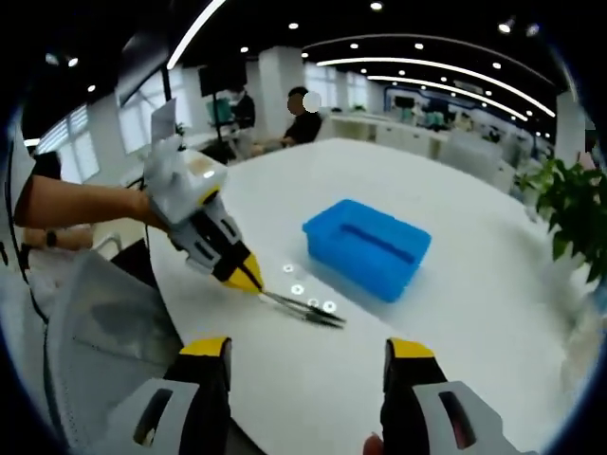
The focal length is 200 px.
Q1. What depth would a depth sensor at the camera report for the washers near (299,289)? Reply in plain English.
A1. The washers near (299,289) sits about 27.8 centimeters away.

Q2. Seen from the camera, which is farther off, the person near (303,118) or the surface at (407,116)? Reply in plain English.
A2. The surface at (407,116) is further.

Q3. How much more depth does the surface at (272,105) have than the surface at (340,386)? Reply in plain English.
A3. Looks like 281.1 centimeters.

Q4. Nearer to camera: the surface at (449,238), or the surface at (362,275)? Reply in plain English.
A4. That would be the surface at (362,275).

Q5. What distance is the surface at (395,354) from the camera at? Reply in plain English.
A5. I'd estimate 7.8 centimeters.

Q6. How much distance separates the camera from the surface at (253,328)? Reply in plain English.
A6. It's roughly 22.9 centimeters from the lens.

